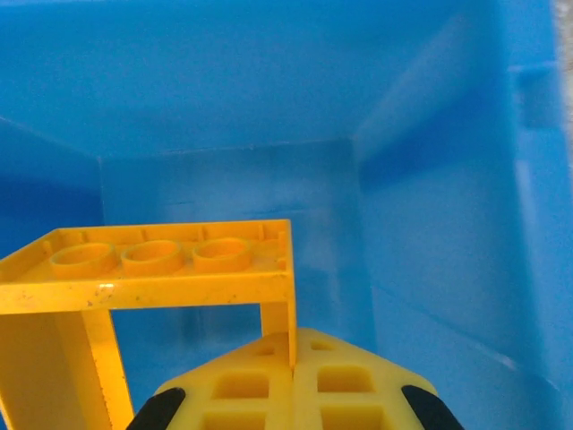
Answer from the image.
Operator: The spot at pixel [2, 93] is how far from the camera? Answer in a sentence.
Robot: Measured from the camera, the spot at pixel [2, 93] is 10 centimeters away.
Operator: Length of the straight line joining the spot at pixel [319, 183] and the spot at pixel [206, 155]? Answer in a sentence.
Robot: The distance separating the spot at pixel [319, 183] and the spot at pixel [206, 155] is roughly 6 centimeters.
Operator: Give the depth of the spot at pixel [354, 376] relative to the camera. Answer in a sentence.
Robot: The camera's distance to the spot at pixel [354, 376] comes out to 7 centimeters.
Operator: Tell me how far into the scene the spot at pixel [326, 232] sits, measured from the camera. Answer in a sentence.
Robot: Seen from the camera, the spot at pixel [326, 232] lies at a depth of 17 centimeters.
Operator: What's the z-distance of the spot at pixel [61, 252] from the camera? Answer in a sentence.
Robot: In camera coordinates, the spot at pixel [61, 252] has a depth of 8 centimeters.
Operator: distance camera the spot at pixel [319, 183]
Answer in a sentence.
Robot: In this image, the depth of the spot at pixel [319, 183] is roughly 17 centimeters.
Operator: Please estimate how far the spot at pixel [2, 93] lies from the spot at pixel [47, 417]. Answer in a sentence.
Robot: distance from the spot at pixel [2, 93] to the spot at pixel [47, 417] is roughly 9 centimeters
